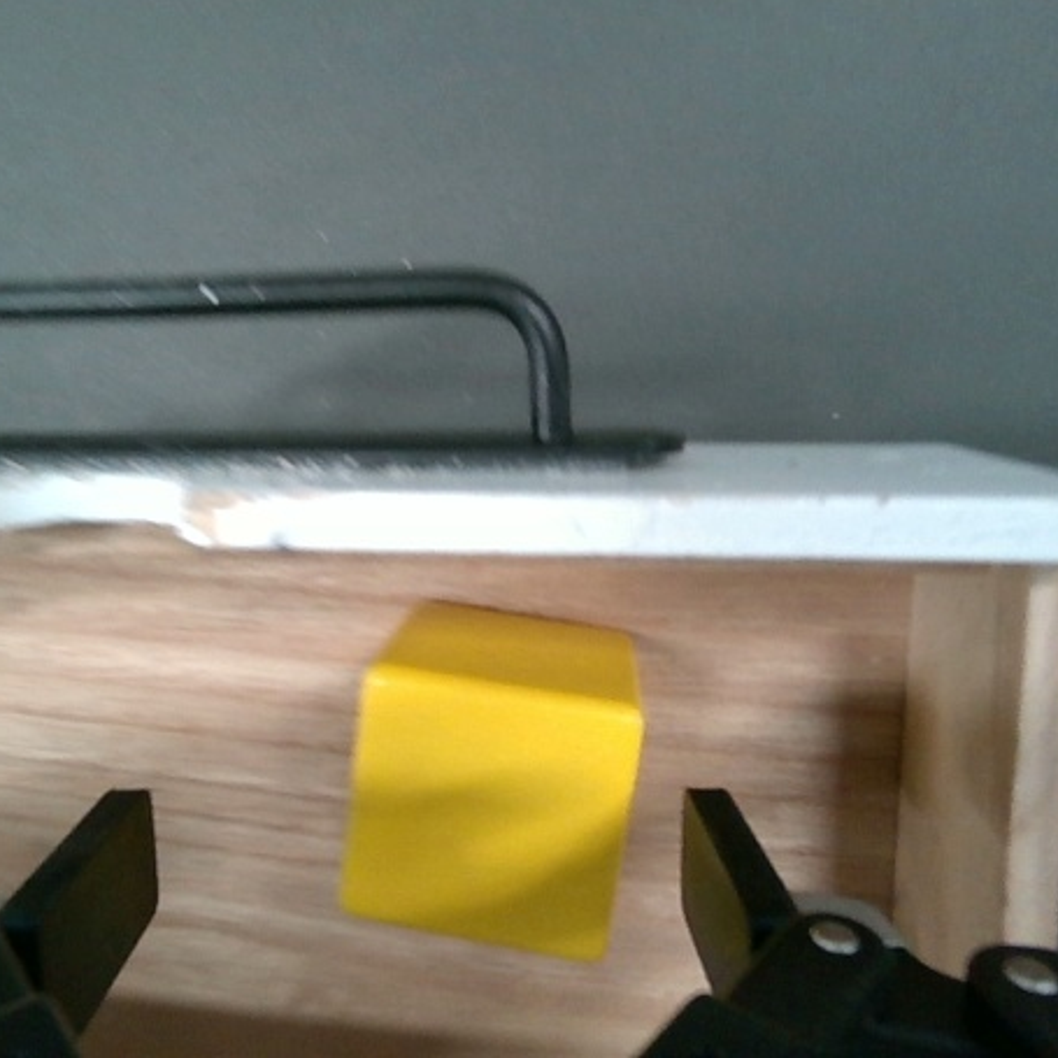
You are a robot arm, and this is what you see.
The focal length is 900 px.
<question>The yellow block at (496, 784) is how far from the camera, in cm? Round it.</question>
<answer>16 cm</answer>
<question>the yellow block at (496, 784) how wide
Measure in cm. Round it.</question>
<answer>5 cm</answer>
